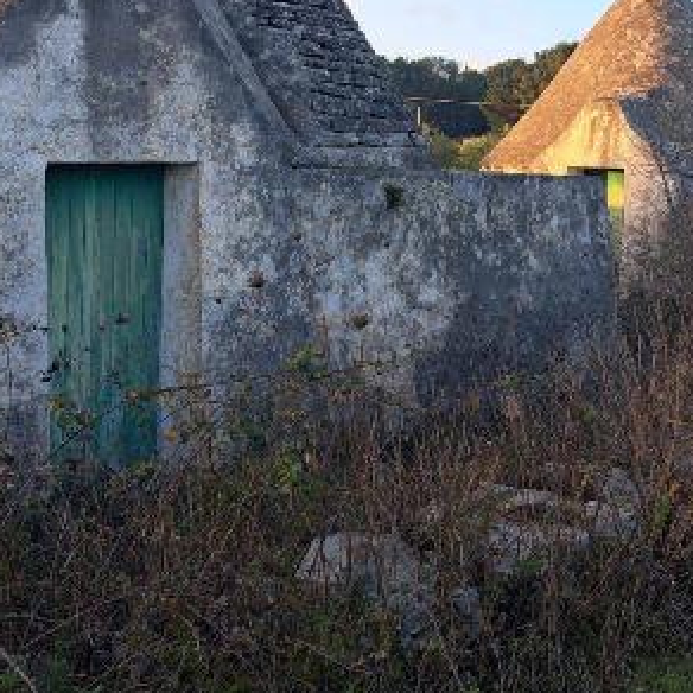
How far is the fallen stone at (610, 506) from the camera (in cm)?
497.7
